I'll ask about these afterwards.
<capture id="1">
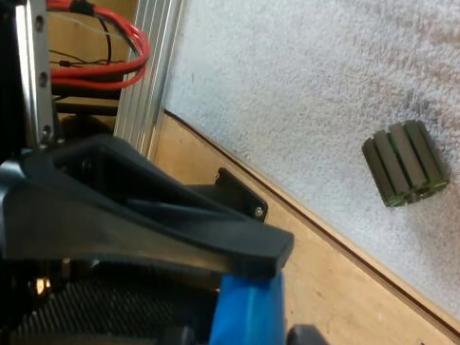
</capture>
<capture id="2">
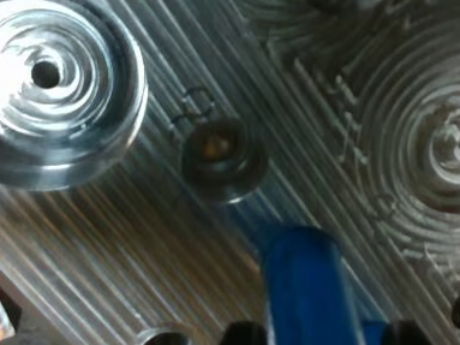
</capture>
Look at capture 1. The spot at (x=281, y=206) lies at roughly 19.1in from the camera.
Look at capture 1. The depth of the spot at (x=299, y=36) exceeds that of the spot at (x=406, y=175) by 4.7in.
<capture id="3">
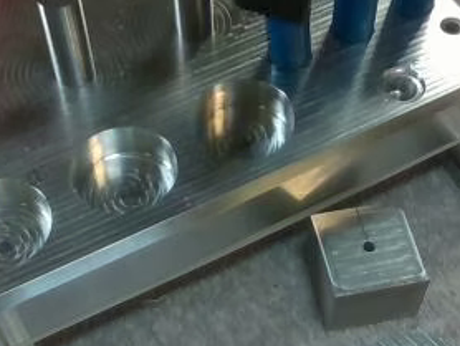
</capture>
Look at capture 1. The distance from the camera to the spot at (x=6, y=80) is 6.5in.
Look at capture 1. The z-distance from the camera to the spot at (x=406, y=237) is 15.0in.
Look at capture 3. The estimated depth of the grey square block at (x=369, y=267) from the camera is 15.4in.
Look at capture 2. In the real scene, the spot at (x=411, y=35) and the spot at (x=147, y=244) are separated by 2.8in, point to point.
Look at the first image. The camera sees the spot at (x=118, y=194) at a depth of 7.3in.
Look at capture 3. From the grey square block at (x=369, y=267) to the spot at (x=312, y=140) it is 2.2in.
